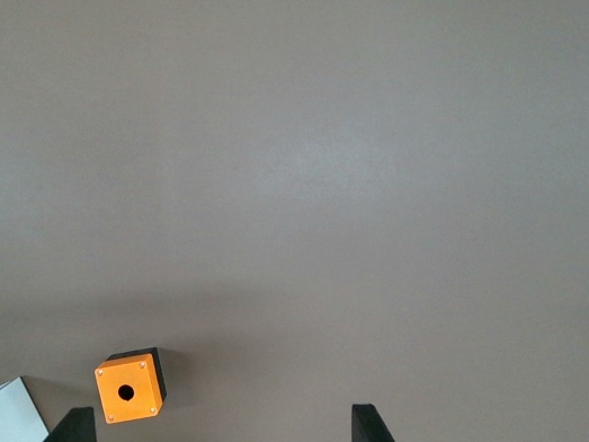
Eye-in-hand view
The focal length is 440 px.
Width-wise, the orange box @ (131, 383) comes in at 9 centimeters.
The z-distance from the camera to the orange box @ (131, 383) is 58 centimeters.
